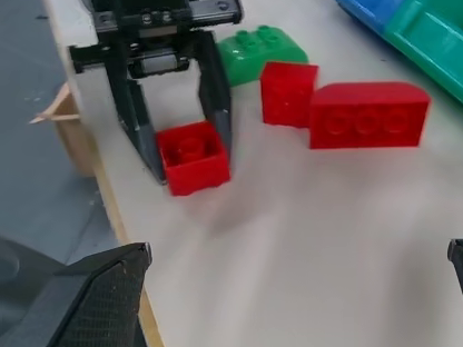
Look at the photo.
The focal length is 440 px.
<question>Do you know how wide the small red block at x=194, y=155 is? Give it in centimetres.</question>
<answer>3.2 cm</answer>
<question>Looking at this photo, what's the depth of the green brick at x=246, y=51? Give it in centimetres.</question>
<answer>28.4 cm</answer>
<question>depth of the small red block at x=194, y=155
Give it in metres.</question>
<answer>0.220 m</answer>
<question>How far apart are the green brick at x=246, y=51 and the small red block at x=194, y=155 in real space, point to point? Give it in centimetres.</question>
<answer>10.1 cm</answer>
